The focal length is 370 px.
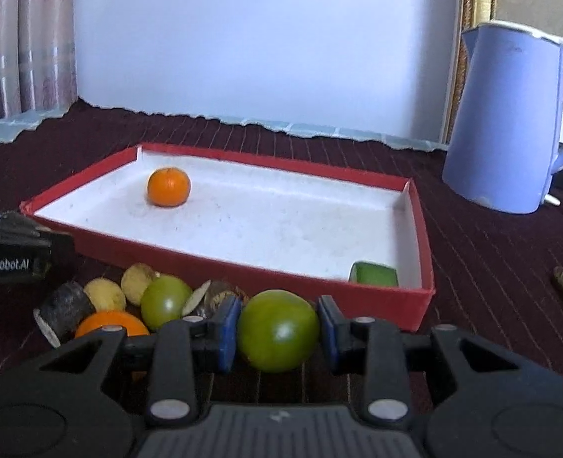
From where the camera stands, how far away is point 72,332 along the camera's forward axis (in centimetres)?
16.9

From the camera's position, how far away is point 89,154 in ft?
1.549

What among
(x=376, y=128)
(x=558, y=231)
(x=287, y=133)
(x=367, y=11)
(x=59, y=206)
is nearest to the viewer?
(x=59, y=206)

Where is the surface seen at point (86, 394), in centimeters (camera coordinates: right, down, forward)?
(-3.6, 3.1, 5.7)

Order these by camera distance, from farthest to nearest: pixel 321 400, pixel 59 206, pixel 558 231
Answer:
pixel 558 231, pixel 59 206, pixel 321 400

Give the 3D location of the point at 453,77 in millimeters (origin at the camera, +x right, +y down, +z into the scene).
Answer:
(362, -315, 676)

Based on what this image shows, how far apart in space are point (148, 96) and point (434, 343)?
1135 millimetres

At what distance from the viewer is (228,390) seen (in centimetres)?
17.3

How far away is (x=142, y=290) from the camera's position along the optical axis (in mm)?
212

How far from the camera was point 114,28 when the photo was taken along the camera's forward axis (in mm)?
963

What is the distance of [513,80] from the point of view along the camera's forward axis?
1.125 ft

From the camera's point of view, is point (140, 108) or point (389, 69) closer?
point (389, 69)

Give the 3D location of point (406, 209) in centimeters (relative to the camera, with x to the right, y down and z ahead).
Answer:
(11.7, -1.8, 33.6)

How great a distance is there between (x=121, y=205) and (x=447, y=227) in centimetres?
32.2

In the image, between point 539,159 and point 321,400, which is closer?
point 321,400

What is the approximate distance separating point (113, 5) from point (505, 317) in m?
1.244

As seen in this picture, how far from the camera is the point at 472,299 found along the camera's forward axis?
0.245 m

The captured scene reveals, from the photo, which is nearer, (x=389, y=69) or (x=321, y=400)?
(x=321, y=400)

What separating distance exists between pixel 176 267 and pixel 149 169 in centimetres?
22.4

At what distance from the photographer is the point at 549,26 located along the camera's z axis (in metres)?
0.538

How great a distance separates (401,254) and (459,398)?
0.243 meters

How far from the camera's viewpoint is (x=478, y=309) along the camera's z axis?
23.3 centimetres

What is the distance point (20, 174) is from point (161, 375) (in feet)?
1.546
